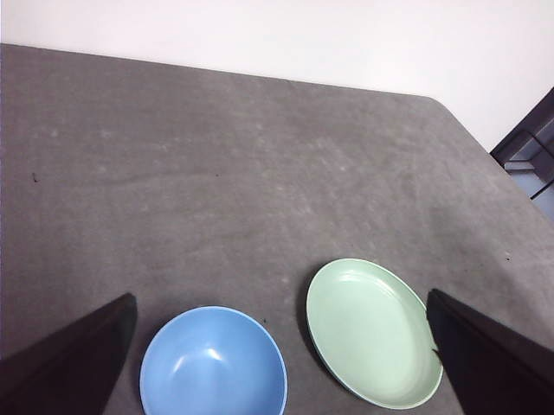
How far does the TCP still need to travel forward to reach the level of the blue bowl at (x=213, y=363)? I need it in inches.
8.9
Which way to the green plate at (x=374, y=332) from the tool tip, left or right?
right
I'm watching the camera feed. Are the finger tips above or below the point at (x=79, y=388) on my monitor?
above
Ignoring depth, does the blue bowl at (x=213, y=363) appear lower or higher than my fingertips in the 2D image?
lower
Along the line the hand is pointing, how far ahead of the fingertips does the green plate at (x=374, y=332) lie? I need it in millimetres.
326
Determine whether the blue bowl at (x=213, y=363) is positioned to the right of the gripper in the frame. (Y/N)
N
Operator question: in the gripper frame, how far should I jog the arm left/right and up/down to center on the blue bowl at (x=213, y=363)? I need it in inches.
2.9 left, then 8.9 down
